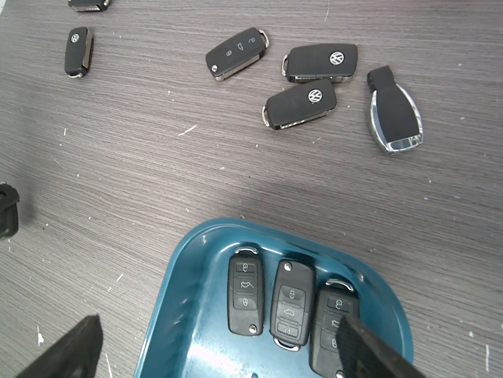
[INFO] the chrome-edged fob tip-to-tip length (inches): 2.9
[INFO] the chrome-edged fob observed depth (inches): 8.3
